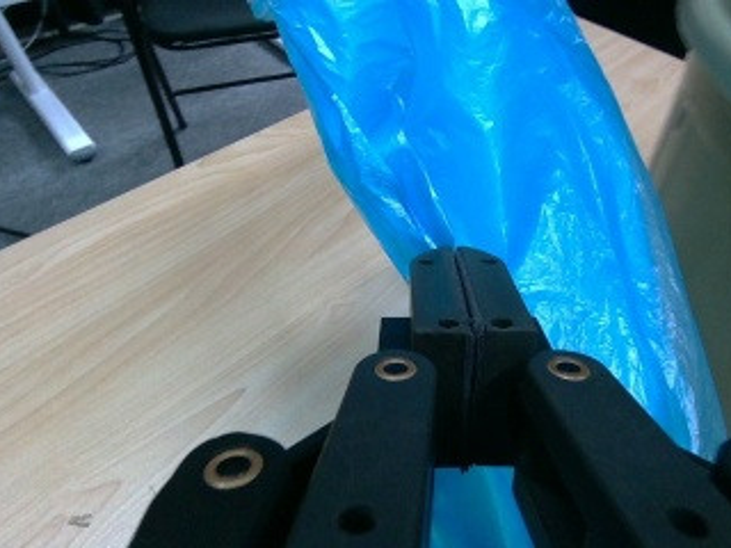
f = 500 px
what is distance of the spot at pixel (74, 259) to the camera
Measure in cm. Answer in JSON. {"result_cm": 34.7}
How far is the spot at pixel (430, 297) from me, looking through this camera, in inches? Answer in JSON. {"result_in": 3.6}
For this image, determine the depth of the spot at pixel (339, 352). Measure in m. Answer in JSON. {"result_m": 0.296}
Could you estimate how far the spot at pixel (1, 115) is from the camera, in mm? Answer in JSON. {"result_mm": 1518}
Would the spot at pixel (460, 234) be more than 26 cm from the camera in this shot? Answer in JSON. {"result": false}
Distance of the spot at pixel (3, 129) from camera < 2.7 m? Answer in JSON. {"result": true}
